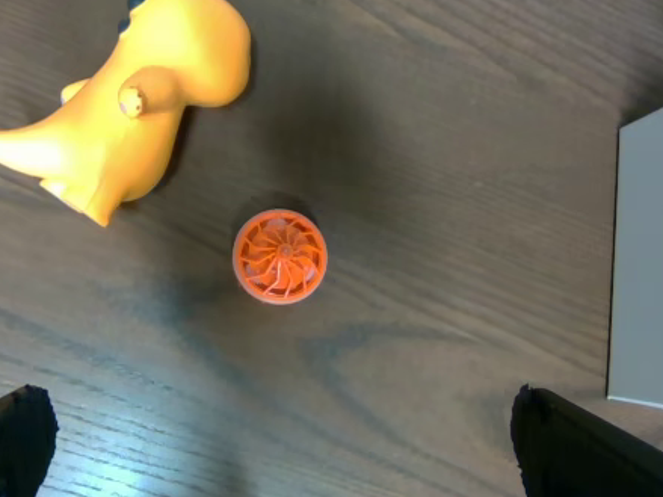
After trading the spots of the orange toy at <95, 148> and the orange disc at <280, 257>, which way would the orange toy at <95, 148> have moved in the picture, right or left?
Answer:
Right
In image terms, which way, left or right, should the gripper shift to go from the orange toy at <95, 148> over to the orange disc at <280, 257>?
Answer:
Right
